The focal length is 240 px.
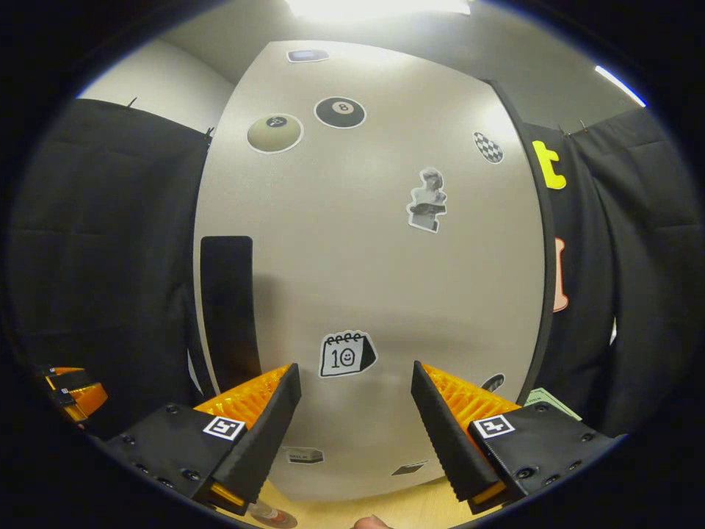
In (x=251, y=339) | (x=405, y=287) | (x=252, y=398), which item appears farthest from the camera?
(x=405, y=287)

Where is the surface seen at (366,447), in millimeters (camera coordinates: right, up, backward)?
(13, -188, -150)

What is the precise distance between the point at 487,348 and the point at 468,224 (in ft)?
0.425

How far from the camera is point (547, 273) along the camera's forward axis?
19.9 cm

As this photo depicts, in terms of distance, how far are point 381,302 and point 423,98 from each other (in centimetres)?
22.4

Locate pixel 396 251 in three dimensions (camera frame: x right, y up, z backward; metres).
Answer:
(0.030, 0.010, -0.157)

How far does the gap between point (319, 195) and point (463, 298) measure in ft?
0.459

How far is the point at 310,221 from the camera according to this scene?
144mm

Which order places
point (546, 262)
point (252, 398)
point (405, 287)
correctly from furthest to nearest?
point (546, 262) → point (405, 287) → point (252, 398)

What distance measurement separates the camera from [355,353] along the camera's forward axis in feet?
0.492

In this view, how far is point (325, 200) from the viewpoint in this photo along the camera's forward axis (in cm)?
14.6

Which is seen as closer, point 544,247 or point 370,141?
point 370,141

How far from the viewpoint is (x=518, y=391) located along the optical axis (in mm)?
200

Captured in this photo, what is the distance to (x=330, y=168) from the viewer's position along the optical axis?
0.147 m

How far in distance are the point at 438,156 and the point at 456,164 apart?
0.019 m

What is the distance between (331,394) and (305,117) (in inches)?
9.24

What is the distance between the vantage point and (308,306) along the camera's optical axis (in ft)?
0.470

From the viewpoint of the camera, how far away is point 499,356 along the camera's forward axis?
18.4cm

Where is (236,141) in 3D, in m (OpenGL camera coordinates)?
(-0.084, 0.101, -0.131)

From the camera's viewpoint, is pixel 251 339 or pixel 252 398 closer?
pixel 252 398

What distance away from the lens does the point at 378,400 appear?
154 millimetres

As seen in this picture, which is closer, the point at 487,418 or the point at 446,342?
the point at 487,418
